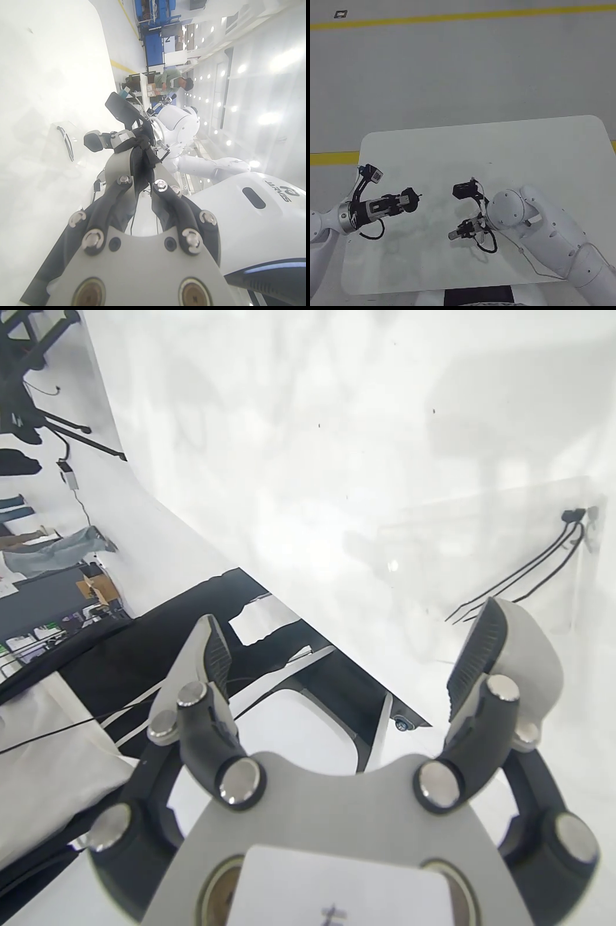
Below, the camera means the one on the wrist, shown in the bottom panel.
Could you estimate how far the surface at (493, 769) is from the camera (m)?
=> ~0.059 m
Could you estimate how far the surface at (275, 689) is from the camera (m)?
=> ~0.427 m
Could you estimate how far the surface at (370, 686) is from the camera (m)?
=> ~0.621 m
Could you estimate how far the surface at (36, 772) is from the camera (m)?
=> ~0.519 m
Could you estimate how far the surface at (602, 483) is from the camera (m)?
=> ~0.092 m
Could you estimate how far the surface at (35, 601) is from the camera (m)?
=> ~3.601 m
